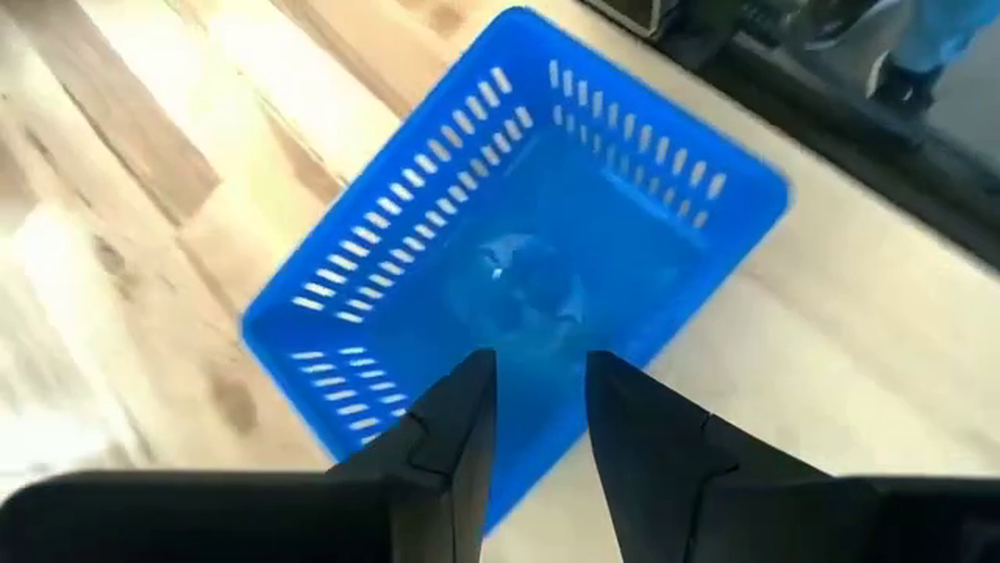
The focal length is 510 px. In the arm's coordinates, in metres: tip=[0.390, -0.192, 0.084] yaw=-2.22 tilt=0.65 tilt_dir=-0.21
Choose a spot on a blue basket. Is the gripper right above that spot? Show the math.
Blue basket: pixel (553, 213)
Where the gripper would land: (607, 388)
Offset right in the picture ≈ -0.019 m
Offset up in the picture ≈ 0.075 m
Picture right, in the arm's axes = (cos(yaw), sin(yaw)) = (cos(-2.22), sin(-2.22)) = (-0.605, -0.797)
Picture up, in the arm's axes = (-sin(yaw), cos(yaw)) = (0.797, -0.605)
Move = offset right × picture right + offset up × picture up = -0.019 × (-0.605, -0.797) + 0.075 × (0.797, -0.605) = (0.071, -0.030) m
Goal = tip + move = (0.390, -0.192) + (0.071, -0.030) = (0.461, -0.222) m
Distance to move = √(0.071² + (-0.030)²) = 0.077 m
Lined up (within 0.02 m)? 0.077 ≥ 0.02, so no
